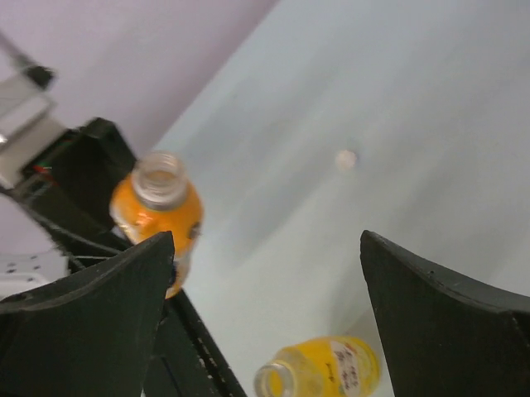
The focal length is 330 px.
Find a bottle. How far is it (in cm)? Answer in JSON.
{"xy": [155, 200], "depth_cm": 19.5}
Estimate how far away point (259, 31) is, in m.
0.725
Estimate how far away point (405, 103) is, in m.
0.490
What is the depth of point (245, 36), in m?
0.793
